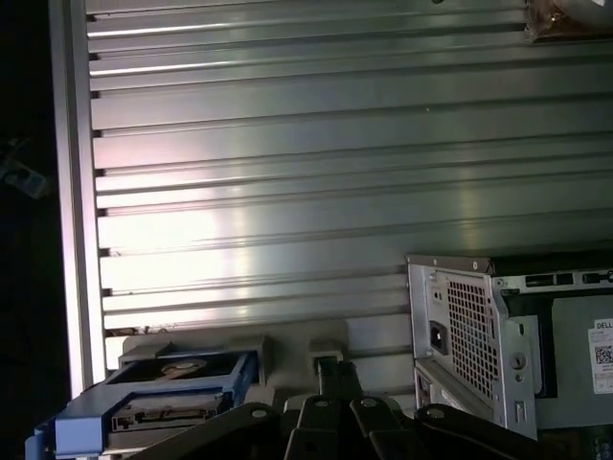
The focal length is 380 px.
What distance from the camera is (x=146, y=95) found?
37.8 centimetres

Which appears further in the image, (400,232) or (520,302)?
(400,232)

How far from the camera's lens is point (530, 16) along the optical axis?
385 mm

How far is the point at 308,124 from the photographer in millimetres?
379

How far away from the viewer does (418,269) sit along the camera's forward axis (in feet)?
1.189

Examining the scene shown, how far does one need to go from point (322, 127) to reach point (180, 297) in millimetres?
219

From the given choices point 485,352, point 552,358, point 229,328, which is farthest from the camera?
point 229,328

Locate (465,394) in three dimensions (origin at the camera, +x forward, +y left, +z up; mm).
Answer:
(269, -114, -114)

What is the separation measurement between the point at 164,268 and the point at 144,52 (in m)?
0.220

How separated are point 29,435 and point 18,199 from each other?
2.428ft

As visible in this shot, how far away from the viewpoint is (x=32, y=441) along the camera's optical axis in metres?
0.206

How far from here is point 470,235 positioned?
1.237ft

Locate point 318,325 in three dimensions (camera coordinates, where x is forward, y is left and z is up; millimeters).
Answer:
(368, -12, -88)

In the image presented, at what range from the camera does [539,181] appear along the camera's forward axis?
0.380m

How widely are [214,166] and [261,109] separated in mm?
74

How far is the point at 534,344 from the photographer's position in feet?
0.669

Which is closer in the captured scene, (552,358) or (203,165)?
(552,358)

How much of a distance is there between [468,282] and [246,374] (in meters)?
0.175

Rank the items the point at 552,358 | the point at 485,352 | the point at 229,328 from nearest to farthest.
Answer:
the point at 552,358 < the point at 485,352 < the point at 229,328

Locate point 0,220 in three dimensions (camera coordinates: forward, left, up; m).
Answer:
(1.180, 0.964, 0.043)

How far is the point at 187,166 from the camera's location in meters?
0.376

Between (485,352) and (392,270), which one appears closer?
(485,352)

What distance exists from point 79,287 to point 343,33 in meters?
0.367
